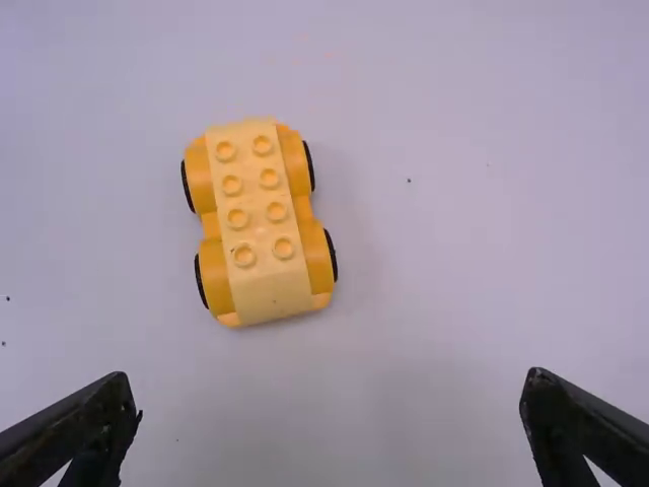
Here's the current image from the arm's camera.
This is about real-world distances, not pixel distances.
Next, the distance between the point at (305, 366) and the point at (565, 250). About 15.0 cm.
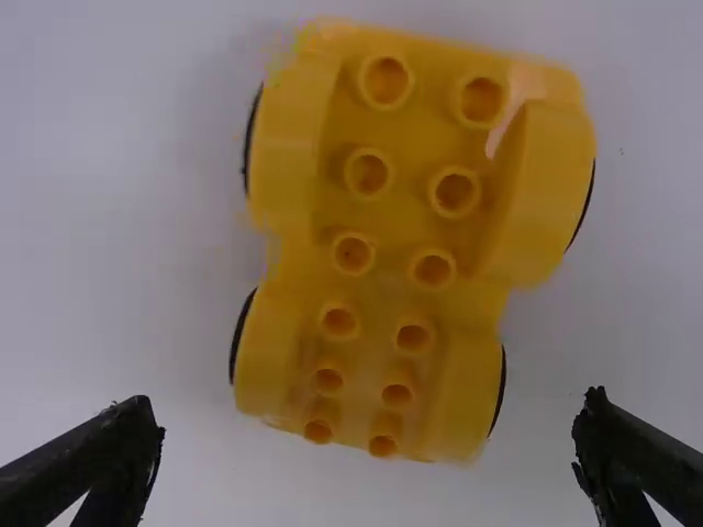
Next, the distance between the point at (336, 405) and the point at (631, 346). About 7.9 cm.
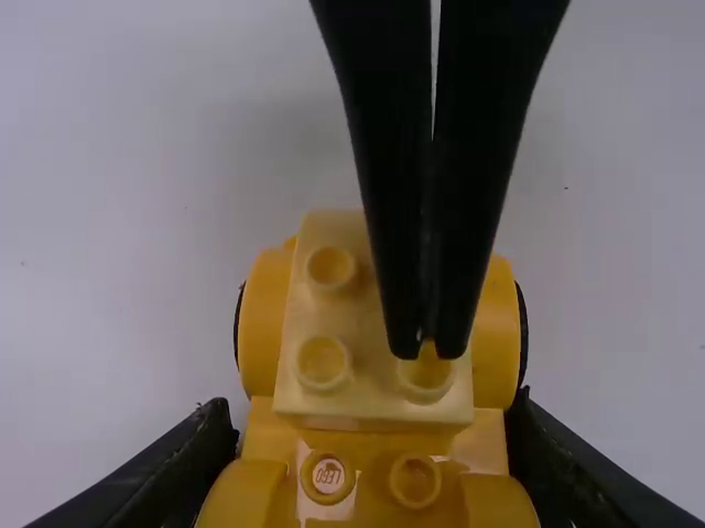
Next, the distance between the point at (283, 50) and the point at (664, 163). About 14.9 cm.
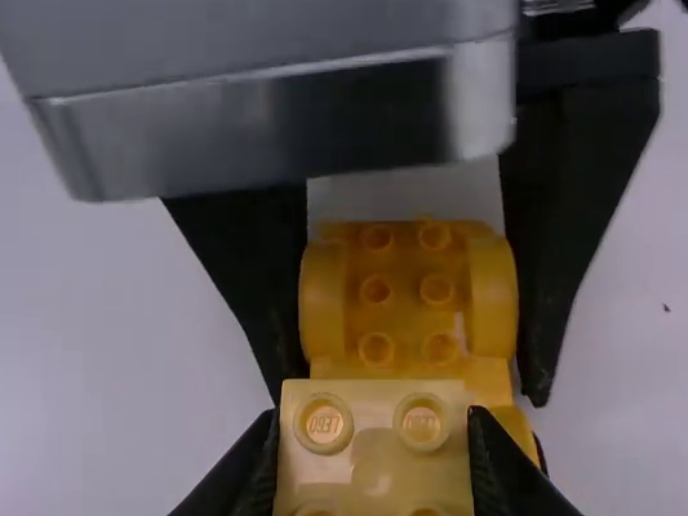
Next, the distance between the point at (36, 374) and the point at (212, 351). About 5.4 cm.
